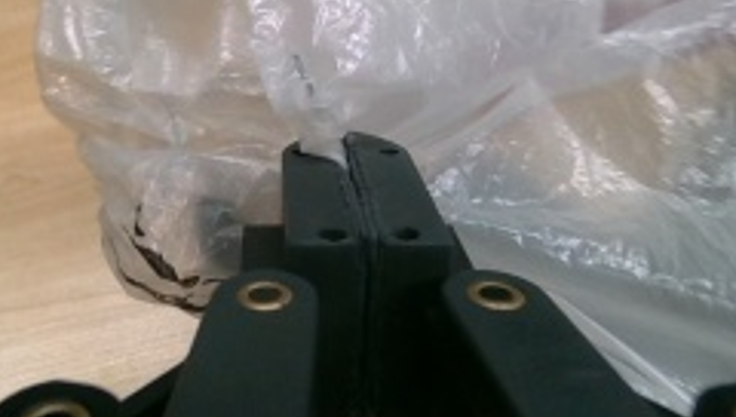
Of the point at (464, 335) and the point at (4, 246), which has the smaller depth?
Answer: the point at (464, 335)
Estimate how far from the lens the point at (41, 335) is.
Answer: 25.5 cm
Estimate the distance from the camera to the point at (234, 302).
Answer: 7.1 cm
